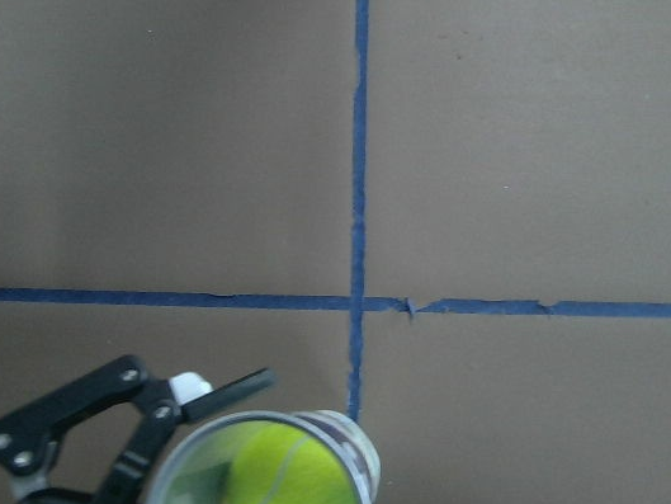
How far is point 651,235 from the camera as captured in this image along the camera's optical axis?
406 millimetres

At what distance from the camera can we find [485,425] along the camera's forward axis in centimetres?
39.4

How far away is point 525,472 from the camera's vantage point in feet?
1.27

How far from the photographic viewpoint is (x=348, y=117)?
43.7 centimetres

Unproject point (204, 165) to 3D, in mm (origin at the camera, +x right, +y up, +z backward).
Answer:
(-98, 65, -438)

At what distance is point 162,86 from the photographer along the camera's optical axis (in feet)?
1.48

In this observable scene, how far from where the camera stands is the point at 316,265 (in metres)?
0.42

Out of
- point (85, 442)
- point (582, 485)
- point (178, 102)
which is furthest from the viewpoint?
point (178, 102)

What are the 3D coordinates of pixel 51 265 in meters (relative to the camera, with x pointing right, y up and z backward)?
(-0.211, -0.010, -0.434)

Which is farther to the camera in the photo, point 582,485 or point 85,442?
point 85,442

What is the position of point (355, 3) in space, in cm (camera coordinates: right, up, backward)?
(1.6, 19.1, -45.1)

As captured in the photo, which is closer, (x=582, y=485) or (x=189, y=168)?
(x=582, y=485)

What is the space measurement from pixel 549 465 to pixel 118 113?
400mm

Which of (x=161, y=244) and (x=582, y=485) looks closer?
(x=582, y=485)

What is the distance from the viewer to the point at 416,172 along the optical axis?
16.76 inches

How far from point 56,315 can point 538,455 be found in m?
0.35

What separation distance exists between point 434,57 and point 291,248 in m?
0.18

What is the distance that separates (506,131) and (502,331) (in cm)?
14.4

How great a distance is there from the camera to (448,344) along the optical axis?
0.40 meters

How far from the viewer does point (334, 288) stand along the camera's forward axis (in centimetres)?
41.6

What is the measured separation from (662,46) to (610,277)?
17.6 cm

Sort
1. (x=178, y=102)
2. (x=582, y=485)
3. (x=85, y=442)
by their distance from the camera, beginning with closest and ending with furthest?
(x=582, y=485) < (x=85, y=442) < (x=178, y=102)

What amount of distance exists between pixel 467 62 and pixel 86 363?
0.35 m
